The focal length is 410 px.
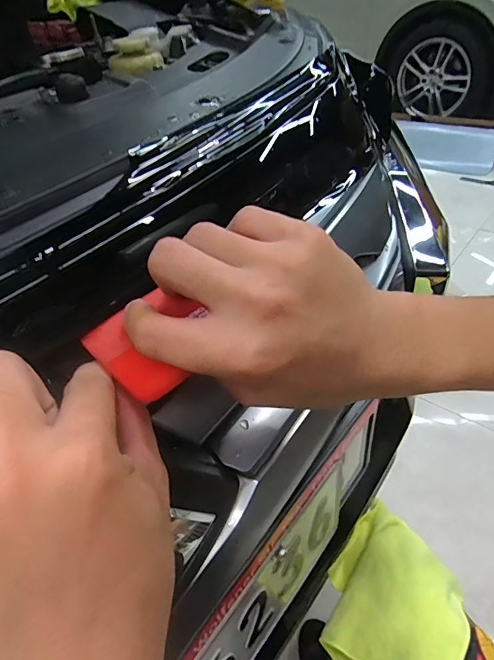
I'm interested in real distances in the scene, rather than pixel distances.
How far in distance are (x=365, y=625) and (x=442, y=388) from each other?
1.349 ft

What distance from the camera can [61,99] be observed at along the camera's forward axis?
0.44 metres

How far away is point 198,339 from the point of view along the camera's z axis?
6.85 inches

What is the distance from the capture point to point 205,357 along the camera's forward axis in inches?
6.79

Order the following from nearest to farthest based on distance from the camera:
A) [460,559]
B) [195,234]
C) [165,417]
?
1. [195,234]
2. [165,417]
3. [460,559]

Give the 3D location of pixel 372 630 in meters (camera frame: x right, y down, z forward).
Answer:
(0.146, 0.349, 0.469)

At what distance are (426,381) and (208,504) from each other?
15.2 cm

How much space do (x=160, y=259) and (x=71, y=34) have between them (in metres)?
0.90

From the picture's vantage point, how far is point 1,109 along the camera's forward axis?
0.43m

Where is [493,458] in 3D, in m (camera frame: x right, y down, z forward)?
(0.673, 0.351, 1.103)

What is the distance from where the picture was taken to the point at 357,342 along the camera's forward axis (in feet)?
0.65

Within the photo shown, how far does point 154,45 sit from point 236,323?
59.9 cm

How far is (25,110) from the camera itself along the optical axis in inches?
16.85

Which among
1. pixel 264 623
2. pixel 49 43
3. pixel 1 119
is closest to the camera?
pixel 264 623

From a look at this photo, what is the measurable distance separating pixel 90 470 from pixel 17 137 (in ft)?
1.16

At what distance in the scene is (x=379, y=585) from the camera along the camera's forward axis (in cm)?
50.5

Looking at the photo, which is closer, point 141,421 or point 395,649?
point 141,421

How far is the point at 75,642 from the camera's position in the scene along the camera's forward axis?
0.450ft

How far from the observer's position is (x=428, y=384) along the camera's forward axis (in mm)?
213

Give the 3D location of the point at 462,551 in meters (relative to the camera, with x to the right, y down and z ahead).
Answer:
(0.558, 0.573, 1.043)

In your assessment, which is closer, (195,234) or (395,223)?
(195,234)

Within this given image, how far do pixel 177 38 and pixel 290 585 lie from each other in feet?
2.28

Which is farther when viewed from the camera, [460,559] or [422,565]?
[460,559]
